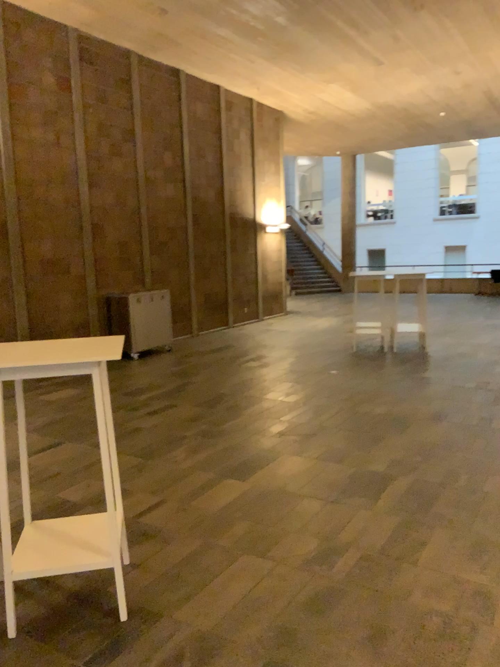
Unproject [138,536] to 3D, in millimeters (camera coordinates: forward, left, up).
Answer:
(3107, 630, -1143)

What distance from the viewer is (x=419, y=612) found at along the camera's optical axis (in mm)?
2398

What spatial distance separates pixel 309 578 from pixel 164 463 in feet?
5.79

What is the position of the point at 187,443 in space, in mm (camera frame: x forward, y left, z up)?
(4574, 521, -914)

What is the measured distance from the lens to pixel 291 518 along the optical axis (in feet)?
10.7

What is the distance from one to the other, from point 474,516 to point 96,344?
2.35m

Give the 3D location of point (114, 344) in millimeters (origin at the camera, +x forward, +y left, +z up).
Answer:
(2396, 587, -53)

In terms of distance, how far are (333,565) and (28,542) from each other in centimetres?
145

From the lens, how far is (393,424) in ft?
15.9

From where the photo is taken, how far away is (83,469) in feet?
13.4

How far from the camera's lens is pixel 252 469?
4012 millimetres

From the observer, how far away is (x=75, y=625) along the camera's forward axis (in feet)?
7.86

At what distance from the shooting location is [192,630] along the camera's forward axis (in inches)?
92.0

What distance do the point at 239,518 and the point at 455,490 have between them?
4.61 ft

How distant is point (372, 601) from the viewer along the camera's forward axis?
2473 mm

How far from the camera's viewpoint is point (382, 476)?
381 cm
